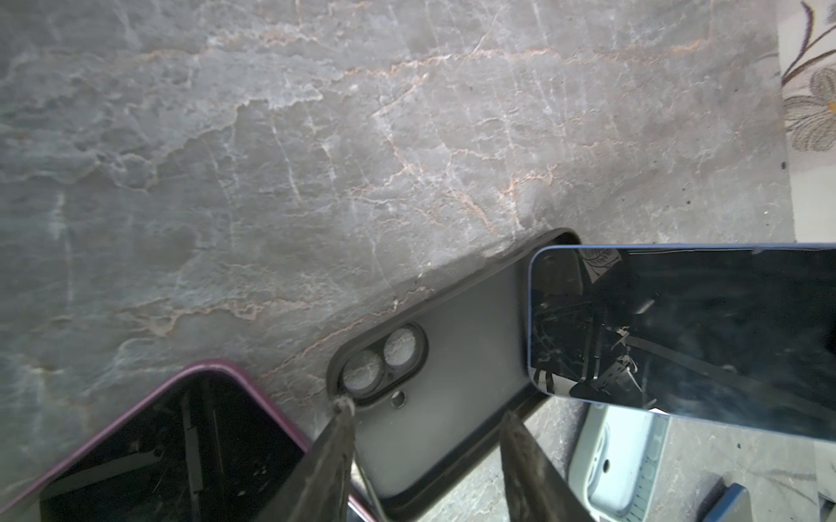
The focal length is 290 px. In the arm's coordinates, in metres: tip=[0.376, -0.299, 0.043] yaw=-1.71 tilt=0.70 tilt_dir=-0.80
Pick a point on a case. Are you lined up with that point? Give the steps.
Case: pixel (451, 383)
Spot straight below the gripper: (389, 392)
Gap right in the image ≈ 0.030 m
Gap up in the image ≈ -0.001 m
Image right, in the arm's axes = (cos(yaw), sin(yaw)) = (cos(-1.71), sin(-1.71)) = (-0.139, -0.990)
Image up, in the arm's axes = (-sin(yaw), cos(yaw)) = (0.990, -0.139)
Move = gap right × image right + gap up × image up = 0.030 × (-0.139, -0.990) + (-0.001) × (0.990, -0.139) = (-0.005, -0.030) m
New position = tip + move = (0.376, -0.299) + (-0.005, -0.030) = (0.371, -0.329) m
Distance to move = √((-0.005)² + (-0.030)²) = 0.030 m
Lined up (within 0.02 m)? 0.030 ≥ 0.02, so no
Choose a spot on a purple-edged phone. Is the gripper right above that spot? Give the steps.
Purple-edged phone: pixel (173, 451)
Spot straight below the gripper: (389, 392)
Gap right in the image ≈ -0.069 m
Gap up in the image ≈ -0.001 m
Image right, in the arm's axes = (cos(yaw), sin(yaw)) = (cos(-1.71), sin(-1.71)) = (-0.139, -0.990)
Image up, in the arm's axes = (-sin(yaw), cos(yaw)) = (0.990, -0.139)
Move = gap right × image right + gap up × image up = -0.069 × (-0.139, -0.990) + (-0.001) × (0.990, -0.139) = (0.009, 0.068) m
New position = tip + move = (0.376, -0.299) + (0.009, 0.068) = (0.385, -0.231) m
Distance to move = √(0.009² + 0.068²) = 0.069 m
Lined up (within 0.02 m)? 0.069 ≥ 0.02, so no
